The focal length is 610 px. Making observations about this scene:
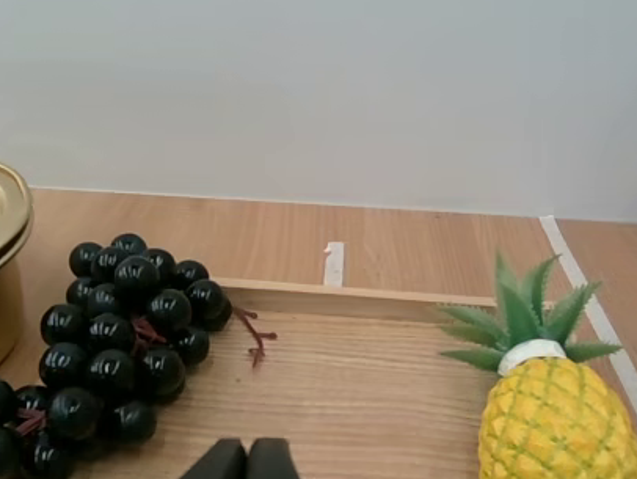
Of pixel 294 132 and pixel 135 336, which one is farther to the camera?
pixel 294 132

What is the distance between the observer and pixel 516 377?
0.236 meters

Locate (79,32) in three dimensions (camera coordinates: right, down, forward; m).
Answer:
(-0.166, -0.143, 0.435)

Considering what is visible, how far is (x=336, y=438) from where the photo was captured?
0.883 feet

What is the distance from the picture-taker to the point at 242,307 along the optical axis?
350 millimetres

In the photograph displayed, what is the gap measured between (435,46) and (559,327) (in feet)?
0.780

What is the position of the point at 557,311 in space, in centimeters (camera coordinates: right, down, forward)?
(10.9, 3.3, 27.5)

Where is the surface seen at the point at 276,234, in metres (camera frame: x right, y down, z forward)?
(-0.030, -0.003, 0.447)

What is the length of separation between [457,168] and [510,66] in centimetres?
8.1

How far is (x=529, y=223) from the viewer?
1.556 ft

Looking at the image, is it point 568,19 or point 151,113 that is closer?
point 568,19

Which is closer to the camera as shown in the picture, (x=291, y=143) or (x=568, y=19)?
(x=568, y=19)

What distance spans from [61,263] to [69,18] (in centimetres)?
16.9

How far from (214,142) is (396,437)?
0.282 metres

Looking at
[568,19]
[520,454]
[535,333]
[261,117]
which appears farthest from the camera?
[261,117]

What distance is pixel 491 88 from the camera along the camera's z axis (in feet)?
1.434

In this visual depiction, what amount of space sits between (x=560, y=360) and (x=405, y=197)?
25.9 centimetres

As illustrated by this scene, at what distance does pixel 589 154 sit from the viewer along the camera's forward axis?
0.457 meters

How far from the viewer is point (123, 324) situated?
265mm

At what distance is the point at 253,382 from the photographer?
299 millimetres

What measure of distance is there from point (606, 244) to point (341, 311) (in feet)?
0.753

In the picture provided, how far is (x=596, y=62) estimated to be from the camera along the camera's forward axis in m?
0.424

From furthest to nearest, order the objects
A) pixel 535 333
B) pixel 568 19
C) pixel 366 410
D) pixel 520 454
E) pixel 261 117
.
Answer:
pixel 261 117, pixel 568 19, pixel 366 410, pixel 535 333, pixel 520 454
